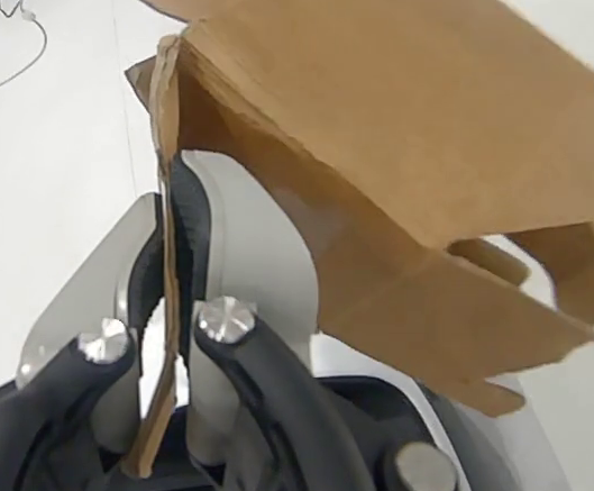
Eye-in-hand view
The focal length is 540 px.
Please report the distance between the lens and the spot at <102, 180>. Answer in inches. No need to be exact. 63 inches.
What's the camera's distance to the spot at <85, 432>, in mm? Approximately 78 millimeters.
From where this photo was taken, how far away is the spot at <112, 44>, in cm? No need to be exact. Depth: 183 centimeters.
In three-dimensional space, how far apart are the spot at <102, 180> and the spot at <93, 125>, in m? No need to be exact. Roughly 0.25 meters in a straight line.
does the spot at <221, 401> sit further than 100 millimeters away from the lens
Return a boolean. false
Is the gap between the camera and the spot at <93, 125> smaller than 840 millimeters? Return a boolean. false
